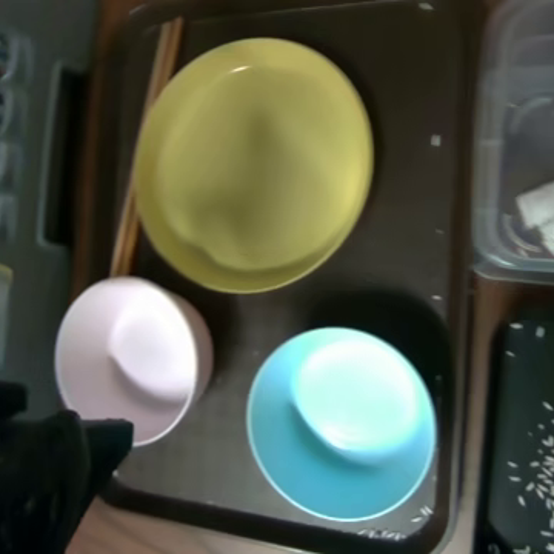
> From the wrist camera view, how far is the light blue bowl at pixel (345, 490) from the fingertips, in cm? Digits only.
26
> Before grasping the yellow plate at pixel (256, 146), what lateral and vertical alignment move is needed, in cm? Digits only. Count right and up as positive.
[-5, +0]
> What left-right shift would put the TCP in line with the white bowl at pixel (133, 339), in cm? Digits only. Positive means right.
-15
